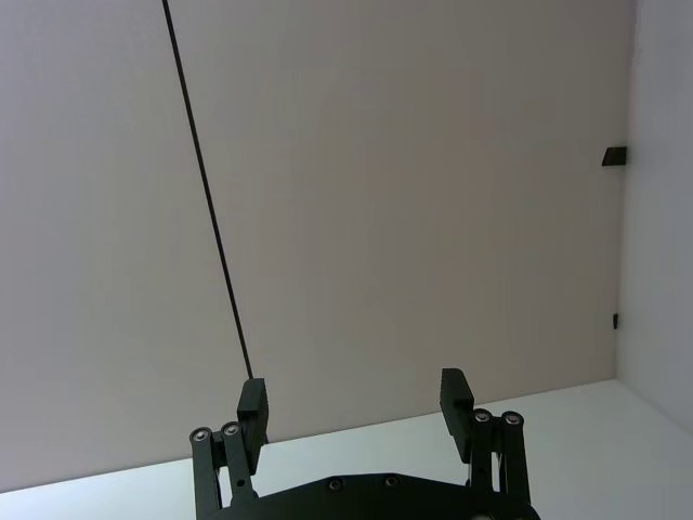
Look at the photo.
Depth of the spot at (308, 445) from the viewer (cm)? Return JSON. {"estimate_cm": 47.0}
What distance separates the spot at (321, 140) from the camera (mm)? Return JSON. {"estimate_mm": 396}
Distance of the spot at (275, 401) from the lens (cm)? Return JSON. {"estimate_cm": 46.6}
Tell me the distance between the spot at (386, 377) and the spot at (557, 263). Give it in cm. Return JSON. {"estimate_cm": 22.2}
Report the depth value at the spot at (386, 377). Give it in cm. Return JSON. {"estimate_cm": 47.1}
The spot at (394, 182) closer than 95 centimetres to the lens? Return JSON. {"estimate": true}
